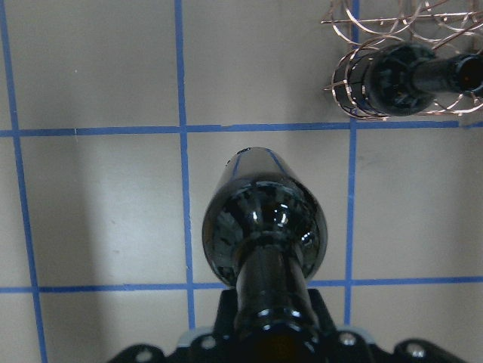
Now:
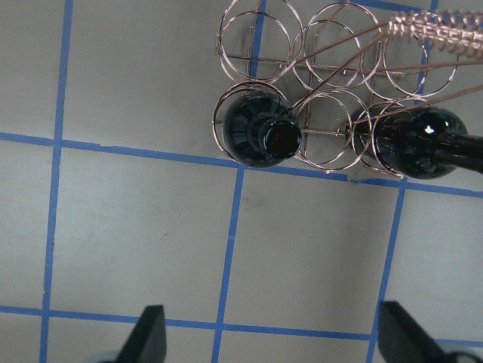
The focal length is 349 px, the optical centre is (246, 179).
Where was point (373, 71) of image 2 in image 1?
out of view
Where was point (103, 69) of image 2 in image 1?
[215, 54]
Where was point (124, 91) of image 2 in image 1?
[237, 72]
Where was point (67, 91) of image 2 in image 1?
[186, 81]
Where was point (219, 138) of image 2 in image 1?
[329, 102]
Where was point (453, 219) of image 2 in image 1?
out of view
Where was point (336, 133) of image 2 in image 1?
hidden
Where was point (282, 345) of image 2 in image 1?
[410, 295]
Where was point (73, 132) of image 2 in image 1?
[195, 117]
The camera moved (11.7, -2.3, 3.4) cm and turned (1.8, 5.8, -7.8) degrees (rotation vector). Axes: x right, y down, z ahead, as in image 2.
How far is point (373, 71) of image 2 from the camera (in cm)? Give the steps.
Match in image 1: out of view, so can't triangulate
Depth by eye ≈ 39.8 cm
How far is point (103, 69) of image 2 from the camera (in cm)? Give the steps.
Match in image 1: (215, 54)
Lens distortion: small
Without the rotation = (215, 54) rotated by (-1.8, -5.8, 7.8) degrees = (196, 59)
Shift in x = 196 - 103 = 93 px
Pixels from centre = 196 - 246 = -50 px
Depth = (focal length * move right - pixels from centre * move ahead) / shift = (349 * 11.7 - (-50) * 3.4) / 93 = (4083.3 - (-170)) / 93 = 4253.3 / 93 = 45.7 cm
